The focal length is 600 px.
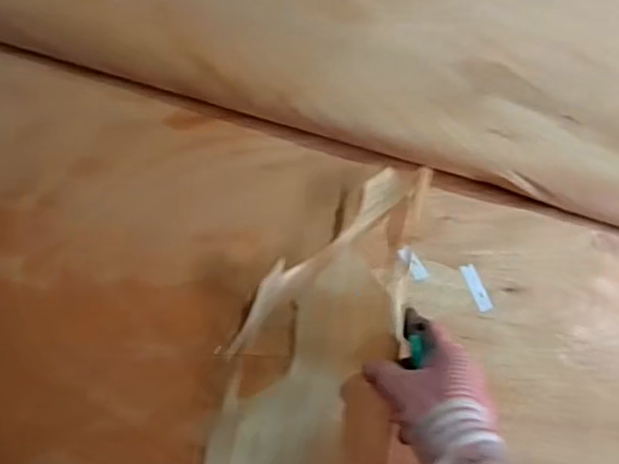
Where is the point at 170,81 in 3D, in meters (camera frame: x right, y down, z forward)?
(-0.145, -0.157, 0.620)

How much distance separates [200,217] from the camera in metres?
0.593

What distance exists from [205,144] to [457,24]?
12.25 inches

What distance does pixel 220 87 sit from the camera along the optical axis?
0.603m

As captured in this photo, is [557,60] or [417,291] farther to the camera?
[557,60]

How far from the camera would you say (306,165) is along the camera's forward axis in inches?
24.02

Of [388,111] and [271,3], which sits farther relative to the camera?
[271,3]

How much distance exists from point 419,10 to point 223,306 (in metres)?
0.399

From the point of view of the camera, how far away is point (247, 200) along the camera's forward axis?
59.8cm

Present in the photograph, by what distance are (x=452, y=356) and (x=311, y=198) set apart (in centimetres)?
23.1

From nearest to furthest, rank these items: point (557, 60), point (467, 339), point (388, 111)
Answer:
point (467, 339) < point (388, 111) < point (557, 60)

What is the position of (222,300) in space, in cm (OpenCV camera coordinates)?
(-8.1, 6.4, 55.3)

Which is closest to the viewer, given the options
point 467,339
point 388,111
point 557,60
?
point 467,339

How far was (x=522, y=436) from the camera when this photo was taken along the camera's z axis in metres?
0.507

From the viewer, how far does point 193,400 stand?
1.688 feet

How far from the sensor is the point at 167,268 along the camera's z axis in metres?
0.565

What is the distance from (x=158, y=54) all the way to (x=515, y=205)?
39.6 centimetres

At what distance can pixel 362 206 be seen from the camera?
559mm

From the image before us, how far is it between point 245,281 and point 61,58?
0.306 metres

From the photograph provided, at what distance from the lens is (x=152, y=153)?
2.030 feet

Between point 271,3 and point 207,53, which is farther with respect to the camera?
point 271,3

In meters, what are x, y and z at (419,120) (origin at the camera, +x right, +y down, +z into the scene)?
(0.109, -0.110, 0.590)

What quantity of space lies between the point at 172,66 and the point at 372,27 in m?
0.221
